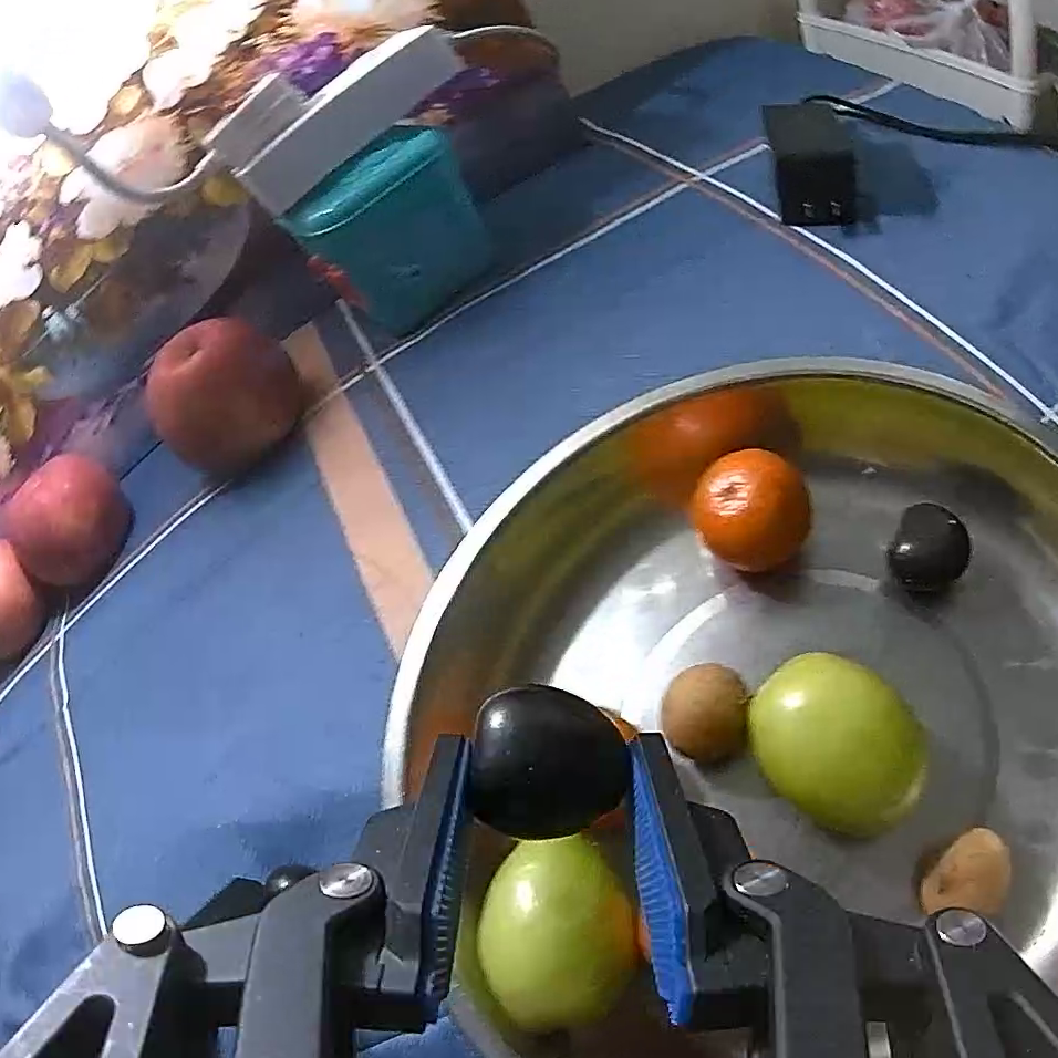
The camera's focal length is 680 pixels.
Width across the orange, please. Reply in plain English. The physical width of the orange comes out to 4 cm.
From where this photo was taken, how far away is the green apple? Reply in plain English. Looking through the camera, the green apple is about 14 cm away.
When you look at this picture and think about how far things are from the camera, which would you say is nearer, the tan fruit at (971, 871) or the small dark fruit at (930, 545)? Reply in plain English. Between the tan fruit at (971, 871) and the small dark fruit at (930, 545), the one more in the foreground is the tan fruit.
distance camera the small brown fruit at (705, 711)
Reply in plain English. The camera sees the small brown fruit at (705, 711) at a depth of 17 cm.
